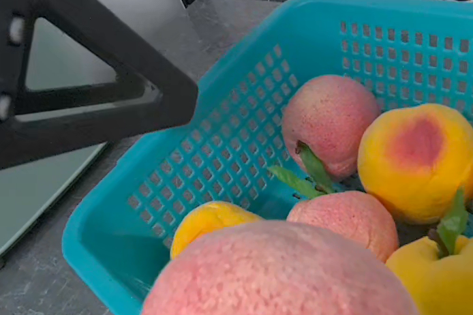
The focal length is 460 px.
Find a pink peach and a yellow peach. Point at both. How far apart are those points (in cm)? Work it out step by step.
Pink peach: at (330, 111), depth: about 32.0 cm
Yellow peach: at (421, 151), depth: about 27.3 cm
Offset in the image plane: about 5.5 cm
Depth offset = 32.0 - 27.3 = 4.7 cm
Total distance = sqrt(offset in the image plane^2 + depth offset^2) = sqrt(5.5^2 + 4.7^2) = 7.2 cm
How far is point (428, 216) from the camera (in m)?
0.29
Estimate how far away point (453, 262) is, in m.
0.22
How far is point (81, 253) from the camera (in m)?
0.27
